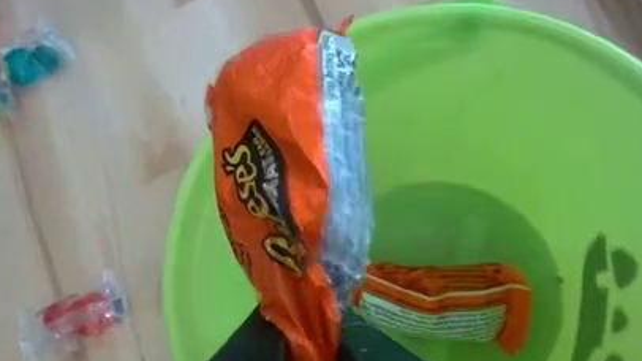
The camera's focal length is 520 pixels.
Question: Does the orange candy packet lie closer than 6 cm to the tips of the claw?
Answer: Yes

